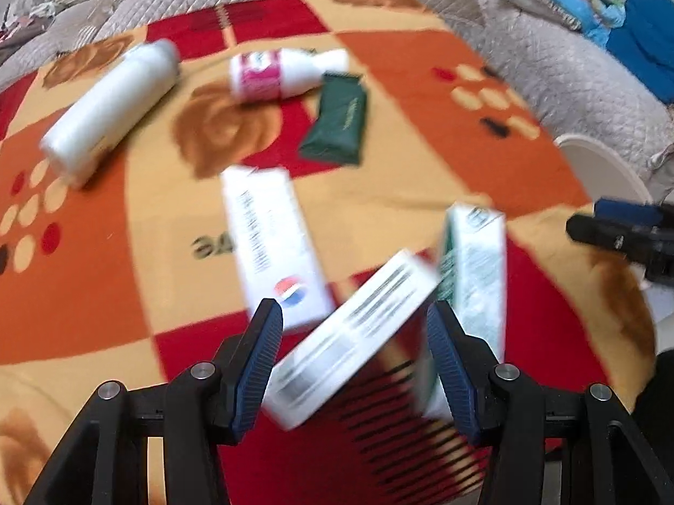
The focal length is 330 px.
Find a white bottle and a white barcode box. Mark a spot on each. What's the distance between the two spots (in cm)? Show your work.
White bottle: pixel (109, 113), depth ≈ 22.4 cm
White barcode box: pixel (352, 335), depth ≈ 14.7 cm
Difference in the image plane ≈ 26.4 cm
Depth difference = 22.4 - 14.7 = 7.7 cm
Straight-line distance = √(difference in the image plane² + depth difference²) = √(26.4² + 7.7²) = 27.5 cm
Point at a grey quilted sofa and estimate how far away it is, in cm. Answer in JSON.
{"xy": [547, 58], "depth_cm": 80.5}
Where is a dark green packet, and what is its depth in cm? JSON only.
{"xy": [339, 121], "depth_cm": 26.4}
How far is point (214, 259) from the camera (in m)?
0.213
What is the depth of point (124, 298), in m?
0.190
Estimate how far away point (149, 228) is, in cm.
22.0
